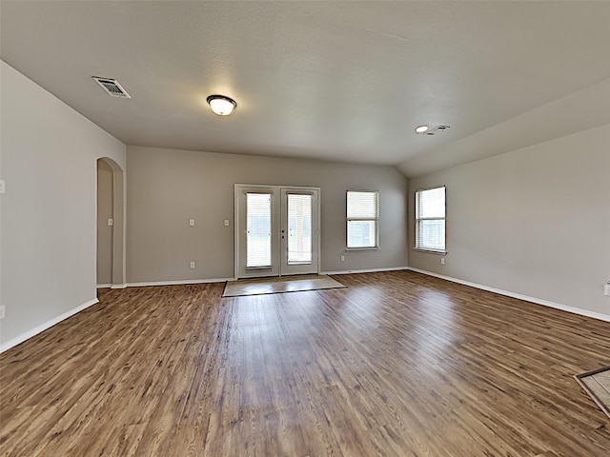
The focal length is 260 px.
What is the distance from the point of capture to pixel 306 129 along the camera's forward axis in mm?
4152

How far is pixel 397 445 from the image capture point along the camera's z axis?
1425mm

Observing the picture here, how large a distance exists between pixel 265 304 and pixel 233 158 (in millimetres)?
3284

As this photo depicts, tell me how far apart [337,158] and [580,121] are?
386 cm

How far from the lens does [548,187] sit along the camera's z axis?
3912 mm

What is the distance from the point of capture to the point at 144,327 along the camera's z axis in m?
3.12

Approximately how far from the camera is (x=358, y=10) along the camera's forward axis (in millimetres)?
1814

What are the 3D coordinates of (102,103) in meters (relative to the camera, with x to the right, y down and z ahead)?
(-2.55, -1.58, 3.28)

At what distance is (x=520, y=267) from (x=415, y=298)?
5.94 feet

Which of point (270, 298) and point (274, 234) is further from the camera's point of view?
point (274, 234)

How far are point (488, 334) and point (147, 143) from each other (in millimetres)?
6076

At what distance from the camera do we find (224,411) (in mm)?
1692

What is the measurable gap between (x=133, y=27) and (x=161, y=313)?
322cm

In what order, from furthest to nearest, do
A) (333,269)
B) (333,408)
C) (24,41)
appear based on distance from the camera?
(333,269)
(24,41)
(333,408)

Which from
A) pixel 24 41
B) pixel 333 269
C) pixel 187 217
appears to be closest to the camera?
pixel 24 41

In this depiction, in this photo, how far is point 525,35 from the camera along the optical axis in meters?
2.03

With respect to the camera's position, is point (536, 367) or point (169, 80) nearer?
point (536, 367)

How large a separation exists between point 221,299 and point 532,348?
399 centimetres

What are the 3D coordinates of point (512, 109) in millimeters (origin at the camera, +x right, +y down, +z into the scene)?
(2685, -1537, 3371)

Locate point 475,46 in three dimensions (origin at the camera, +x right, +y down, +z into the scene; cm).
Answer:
(142, -152, 217)

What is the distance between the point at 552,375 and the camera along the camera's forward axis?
208 cm

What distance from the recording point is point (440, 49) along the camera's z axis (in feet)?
7.28

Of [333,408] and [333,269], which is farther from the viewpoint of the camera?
[333,269]
